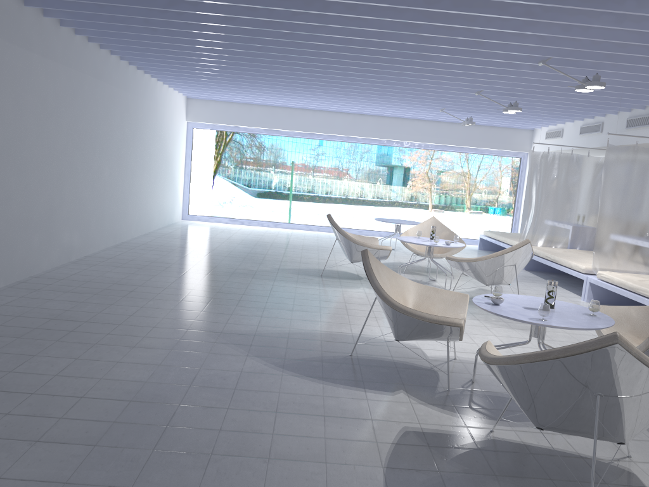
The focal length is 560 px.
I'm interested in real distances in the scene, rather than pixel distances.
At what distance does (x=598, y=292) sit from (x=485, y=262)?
1826 millimetres

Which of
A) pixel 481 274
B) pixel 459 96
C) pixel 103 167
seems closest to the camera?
pixel 481 274

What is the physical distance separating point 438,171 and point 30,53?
9.74 metres

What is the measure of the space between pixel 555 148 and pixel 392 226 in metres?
4.26

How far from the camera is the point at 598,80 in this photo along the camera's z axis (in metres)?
5.13

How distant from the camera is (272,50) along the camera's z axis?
19.7ft

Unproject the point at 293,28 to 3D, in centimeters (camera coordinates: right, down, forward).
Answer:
(-28, -190, 498)

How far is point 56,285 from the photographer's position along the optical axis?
517 cm

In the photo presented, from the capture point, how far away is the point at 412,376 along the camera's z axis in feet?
11.9

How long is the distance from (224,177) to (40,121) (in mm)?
7799

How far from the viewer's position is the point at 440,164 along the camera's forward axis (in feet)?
43.3

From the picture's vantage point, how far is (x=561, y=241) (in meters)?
8.86

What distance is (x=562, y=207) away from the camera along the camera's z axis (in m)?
8.78

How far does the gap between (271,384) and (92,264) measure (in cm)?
383

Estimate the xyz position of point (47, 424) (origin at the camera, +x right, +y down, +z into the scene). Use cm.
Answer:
(-127, 83, 258)

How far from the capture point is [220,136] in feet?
42.8

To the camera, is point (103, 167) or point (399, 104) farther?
point (399, 104)

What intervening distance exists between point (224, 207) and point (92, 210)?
6.46 metres

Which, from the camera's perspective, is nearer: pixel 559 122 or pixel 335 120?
pixel 559 122

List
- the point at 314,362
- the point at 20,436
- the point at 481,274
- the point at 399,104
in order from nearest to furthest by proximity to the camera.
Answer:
the point at 20,436 < the point at 314,362 < the point at 481,274 < the point at 399,104

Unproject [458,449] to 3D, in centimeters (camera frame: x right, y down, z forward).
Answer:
(64, 99, 269)

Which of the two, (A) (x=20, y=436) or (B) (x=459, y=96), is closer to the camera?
(A) (x=20, y=436)

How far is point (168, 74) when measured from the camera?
8394 mm
